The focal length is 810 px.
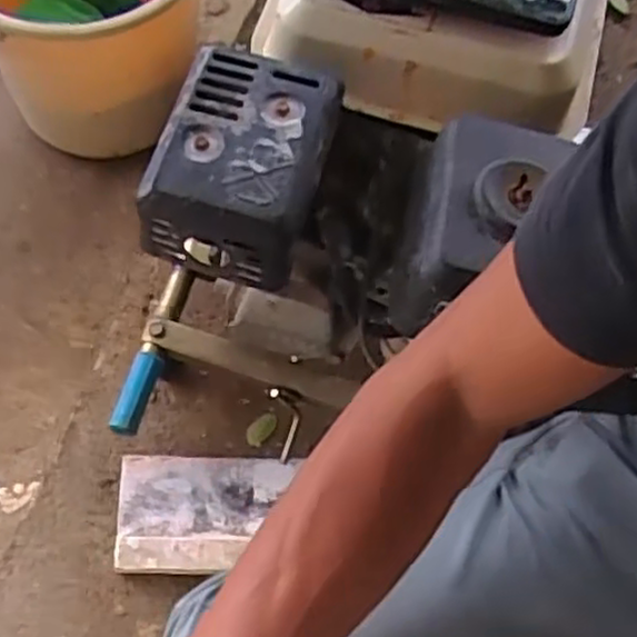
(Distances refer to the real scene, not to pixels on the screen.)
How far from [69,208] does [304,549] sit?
82.5cm

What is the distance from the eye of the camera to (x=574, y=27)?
54.4 cm

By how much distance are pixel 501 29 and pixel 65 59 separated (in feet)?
1.84

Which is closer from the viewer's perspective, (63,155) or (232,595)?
(232,595)

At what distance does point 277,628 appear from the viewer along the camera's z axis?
35.5cm

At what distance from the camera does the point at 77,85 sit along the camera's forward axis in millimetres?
968

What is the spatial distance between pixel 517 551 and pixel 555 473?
0.06 m

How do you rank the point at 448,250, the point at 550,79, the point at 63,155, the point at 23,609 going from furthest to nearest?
the point at 63,155, the point at 23,609, the point at 550,79, the point at 448,250

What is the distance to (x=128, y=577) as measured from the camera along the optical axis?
0.74m

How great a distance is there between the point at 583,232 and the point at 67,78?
787mm

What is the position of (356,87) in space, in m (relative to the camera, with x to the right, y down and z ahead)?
(0.023, -0.157, 0.564)

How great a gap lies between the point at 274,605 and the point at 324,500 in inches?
2.04

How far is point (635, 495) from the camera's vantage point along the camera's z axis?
1.650 feet

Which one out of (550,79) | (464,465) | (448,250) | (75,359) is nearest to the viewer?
(464,465)

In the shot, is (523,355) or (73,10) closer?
(523,355)

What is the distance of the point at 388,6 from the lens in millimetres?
545

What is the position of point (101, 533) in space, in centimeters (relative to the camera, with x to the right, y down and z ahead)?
(-21.0, 20.8, 75.1)

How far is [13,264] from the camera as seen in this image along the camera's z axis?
3.410 ft

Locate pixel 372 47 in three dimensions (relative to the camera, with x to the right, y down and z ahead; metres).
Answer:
(0.033, -0.179, 0.549)

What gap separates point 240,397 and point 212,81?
1.305 feet

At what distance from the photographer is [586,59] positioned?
1.836 ft

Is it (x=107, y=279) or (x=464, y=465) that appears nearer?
(x=464, y=465)

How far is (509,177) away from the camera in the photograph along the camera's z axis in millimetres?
492
